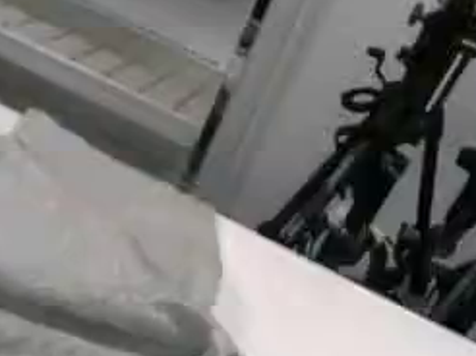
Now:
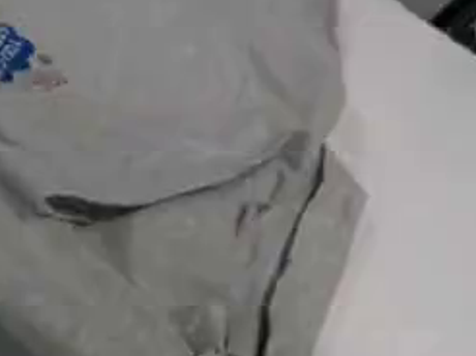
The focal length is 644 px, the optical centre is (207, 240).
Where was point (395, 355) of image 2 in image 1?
out of view
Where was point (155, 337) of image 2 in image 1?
out of view
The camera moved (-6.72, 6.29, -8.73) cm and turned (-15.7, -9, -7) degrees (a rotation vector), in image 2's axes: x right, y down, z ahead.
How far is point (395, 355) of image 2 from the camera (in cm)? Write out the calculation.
Same point in image 1: out of view, so can't triangulate
Estimated depth ≈ 32.6 cm
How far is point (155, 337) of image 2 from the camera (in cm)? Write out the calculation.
Same point in image 1: out of view, so can't triangulate
Estimated depth ≈ 26.5 cm
